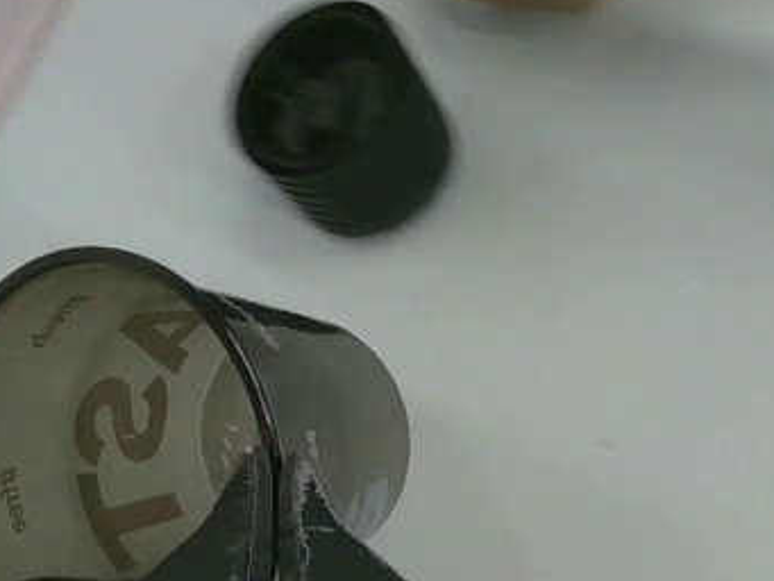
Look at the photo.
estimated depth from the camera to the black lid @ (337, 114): 41.9 cm.
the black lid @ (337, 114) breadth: 8.1 cm.
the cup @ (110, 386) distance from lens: 22.1 cm.
